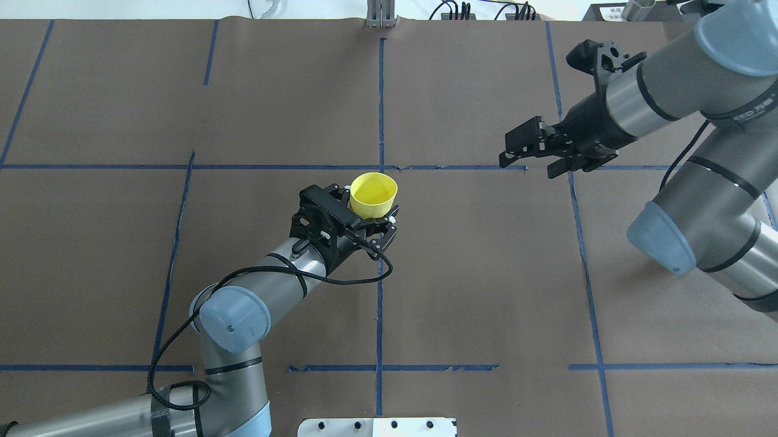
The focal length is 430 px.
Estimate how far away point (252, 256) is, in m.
0.827
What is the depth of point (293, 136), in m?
0.926
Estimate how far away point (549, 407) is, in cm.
73.7
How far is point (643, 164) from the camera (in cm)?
90.0
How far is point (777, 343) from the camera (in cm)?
77.5
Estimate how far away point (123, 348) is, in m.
0.763
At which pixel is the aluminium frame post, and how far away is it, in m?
(380, 13), 0.992 m
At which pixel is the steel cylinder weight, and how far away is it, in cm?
(634, 10), 107.7 cm
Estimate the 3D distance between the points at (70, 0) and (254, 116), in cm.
76.7
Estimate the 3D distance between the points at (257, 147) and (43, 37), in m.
0.623
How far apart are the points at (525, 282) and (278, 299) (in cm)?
49.8
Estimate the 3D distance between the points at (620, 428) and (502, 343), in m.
0.236
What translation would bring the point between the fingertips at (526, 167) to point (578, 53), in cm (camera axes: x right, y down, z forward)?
2.4, -12.5, -12.4
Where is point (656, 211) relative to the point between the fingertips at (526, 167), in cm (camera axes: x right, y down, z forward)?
7.9, 7.0, -18.8
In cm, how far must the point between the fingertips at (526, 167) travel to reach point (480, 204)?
23.0
